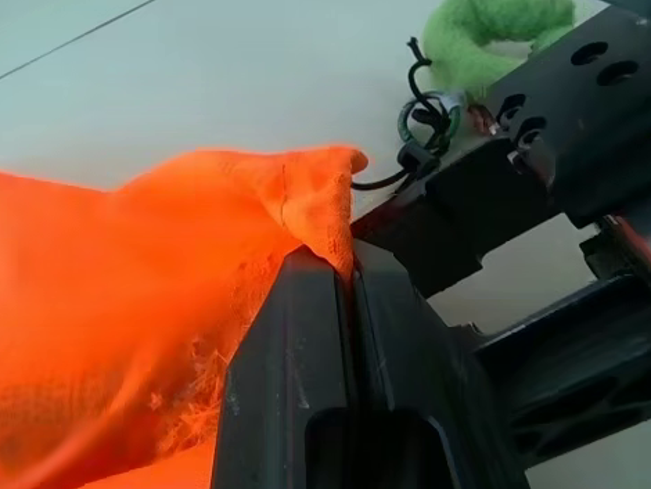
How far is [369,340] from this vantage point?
0.228 ft

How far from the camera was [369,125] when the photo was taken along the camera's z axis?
0.679ft

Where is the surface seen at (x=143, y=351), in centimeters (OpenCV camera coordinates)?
(-4.0, 2.3, 11.7)

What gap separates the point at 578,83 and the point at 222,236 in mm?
78

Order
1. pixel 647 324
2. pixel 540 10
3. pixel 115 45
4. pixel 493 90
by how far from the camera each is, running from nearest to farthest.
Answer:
pixel 647 324 → pixel 493 90 → pixel 540 10 → pixel 115 45

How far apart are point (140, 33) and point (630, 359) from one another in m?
0.264

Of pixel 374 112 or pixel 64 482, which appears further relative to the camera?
pixel 374 112

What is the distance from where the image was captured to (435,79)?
0.210 meters

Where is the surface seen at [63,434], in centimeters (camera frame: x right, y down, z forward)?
(-5.7, 4.1, 11.5)

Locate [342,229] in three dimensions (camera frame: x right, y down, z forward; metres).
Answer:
(0.003, -0.003, 0.092)

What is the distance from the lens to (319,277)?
0.080m

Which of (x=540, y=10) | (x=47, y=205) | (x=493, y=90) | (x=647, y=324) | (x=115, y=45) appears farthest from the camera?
(x=115, y=45)

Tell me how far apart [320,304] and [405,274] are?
1.5 cm

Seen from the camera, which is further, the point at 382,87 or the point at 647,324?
the point at 382,87

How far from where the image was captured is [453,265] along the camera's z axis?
128mm

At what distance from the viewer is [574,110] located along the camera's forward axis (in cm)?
9.1

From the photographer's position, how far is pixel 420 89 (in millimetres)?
215

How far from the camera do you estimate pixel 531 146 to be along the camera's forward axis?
95 millimetres

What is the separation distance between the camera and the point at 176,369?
11.5 centimetres

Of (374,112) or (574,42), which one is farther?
(374,112)

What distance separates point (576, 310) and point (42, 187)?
6.29 inches

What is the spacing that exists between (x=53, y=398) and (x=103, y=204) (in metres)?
0.062

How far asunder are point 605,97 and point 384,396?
2.40 inches
